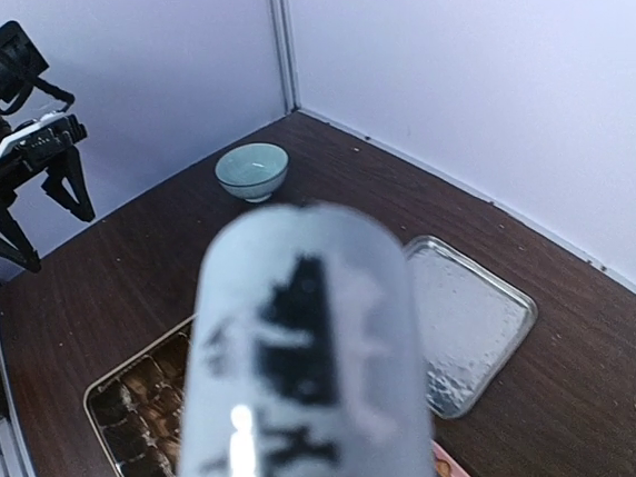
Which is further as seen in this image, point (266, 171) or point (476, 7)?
point (266, 171)

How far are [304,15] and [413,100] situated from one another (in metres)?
0.28

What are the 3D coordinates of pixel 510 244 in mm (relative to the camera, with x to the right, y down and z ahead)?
(269, 9, 480)

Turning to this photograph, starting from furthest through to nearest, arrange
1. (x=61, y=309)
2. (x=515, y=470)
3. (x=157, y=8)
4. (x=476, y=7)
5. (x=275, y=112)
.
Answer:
(x=275, y=112) → (x=157, y=8) → (x=61, y=309) → (x=476, y=7) → (x=515, y=470)

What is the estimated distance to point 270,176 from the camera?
573 millimetres

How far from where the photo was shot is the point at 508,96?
0.44 metres

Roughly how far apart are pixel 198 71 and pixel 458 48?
0.46 meters

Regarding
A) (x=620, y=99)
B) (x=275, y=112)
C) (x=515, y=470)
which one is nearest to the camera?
(x=515, y=470)

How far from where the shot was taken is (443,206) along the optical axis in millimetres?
543

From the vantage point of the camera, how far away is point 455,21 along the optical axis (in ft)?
1.44

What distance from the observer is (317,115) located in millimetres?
780

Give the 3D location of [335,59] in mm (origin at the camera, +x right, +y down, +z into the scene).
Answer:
(33, -335, 653)

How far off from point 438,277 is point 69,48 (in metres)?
0.64

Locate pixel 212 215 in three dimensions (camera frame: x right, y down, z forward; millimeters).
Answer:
(-162, -36, 565)

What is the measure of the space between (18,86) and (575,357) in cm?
65.9

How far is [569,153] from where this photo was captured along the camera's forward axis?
0.42m

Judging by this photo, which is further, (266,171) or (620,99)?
(266,171)

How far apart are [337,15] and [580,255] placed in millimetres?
559

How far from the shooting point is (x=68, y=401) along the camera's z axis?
35.4cm

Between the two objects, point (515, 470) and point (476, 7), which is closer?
point (515, 470)

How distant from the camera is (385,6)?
19.93 inches

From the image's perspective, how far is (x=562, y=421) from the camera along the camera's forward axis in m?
0.30

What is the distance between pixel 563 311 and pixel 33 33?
82.9 cm
